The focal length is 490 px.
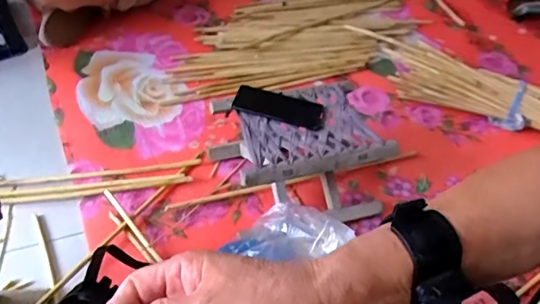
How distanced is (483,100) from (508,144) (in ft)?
0.403

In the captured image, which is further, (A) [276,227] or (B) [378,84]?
(B) [378,84]

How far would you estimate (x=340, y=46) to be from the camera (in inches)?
54.25

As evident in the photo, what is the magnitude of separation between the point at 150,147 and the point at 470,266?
0.824 metres

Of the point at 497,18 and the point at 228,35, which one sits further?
the point at 497,18

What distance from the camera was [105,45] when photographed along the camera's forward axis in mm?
1281

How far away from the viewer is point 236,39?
1.317m

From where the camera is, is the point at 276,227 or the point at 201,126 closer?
the point at 276,227

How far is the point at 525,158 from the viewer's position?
1.139ft

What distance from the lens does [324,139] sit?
880 mm

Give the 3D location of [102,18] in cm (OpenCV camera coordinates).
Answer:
(-45.5, -36.2, 133.1)

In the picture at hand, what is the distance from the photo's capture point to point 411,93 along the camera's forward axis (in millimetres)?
1246

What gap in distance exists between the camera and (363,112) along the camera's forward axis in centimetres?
120.0

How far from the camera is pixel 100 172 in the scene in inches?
38.13

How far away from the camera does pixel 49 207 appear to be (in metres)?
0.922

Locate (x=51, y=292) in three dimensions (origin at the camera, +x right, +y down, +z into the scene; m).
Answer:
(-0.356, 0.230, 0.799)

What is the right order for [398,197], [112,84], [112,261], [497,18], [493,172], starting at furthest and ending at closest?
[497,18], [112,84], [398,197], [112,261], [493,172]

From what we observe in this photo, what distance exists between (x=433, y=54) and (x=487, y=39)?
0.442 meters

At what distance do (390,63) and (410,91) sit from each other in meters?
0.136

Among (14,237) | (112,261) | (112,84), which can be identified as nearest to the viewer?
(112,261)

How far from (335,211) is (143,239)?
1.169ft

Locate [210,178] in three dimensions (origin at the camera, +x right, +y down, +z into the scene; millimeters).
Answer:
(-120, 54, 989)

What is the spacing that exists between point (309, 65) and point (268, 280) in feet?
3.490
